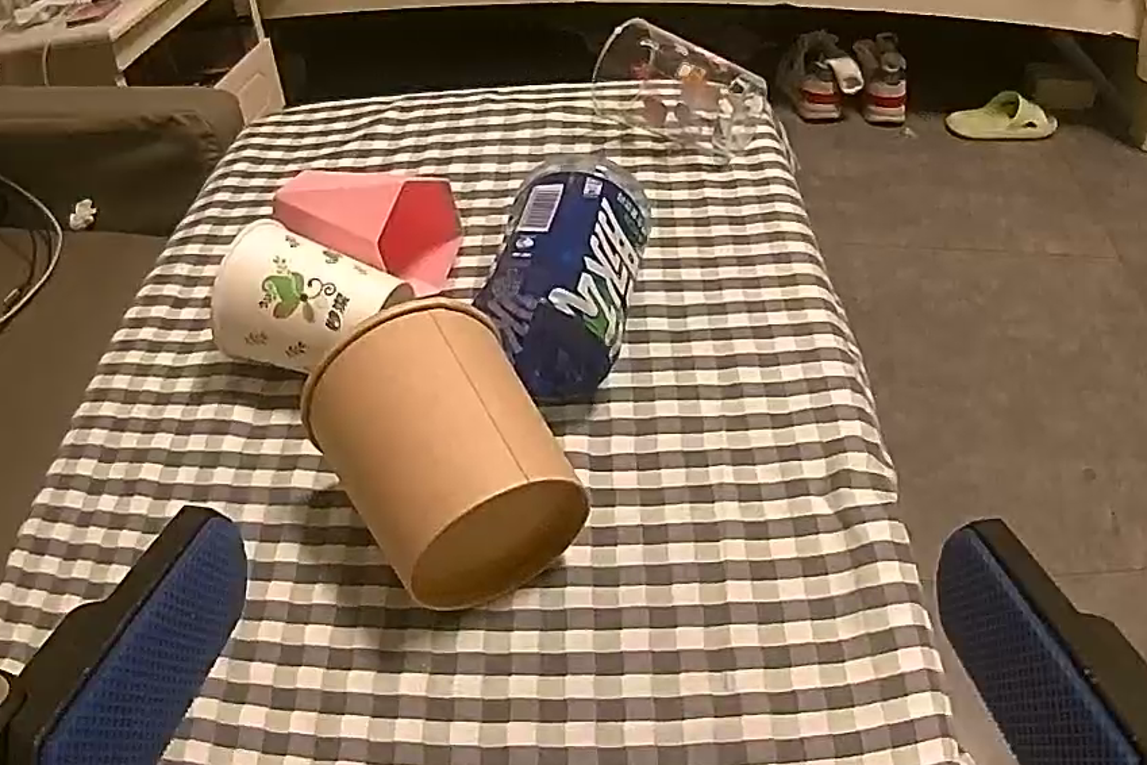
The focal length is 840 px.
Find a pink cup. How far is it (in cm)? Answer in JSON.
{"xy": [381, 216], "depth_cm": 39.7}
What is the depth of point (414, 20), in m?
1.77
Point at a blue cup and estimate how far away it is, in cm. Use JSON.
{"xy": [570, 280], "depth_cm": 34.9}
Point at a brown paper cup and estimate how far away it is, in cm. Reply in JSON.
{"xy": [449, 453], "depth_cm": 26.7}
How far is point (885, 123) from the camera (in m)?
1.56
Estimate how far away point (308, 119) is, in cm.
60.5
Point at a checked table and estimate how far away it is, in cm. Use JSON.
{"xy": [543, 723], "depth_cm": 26.0}
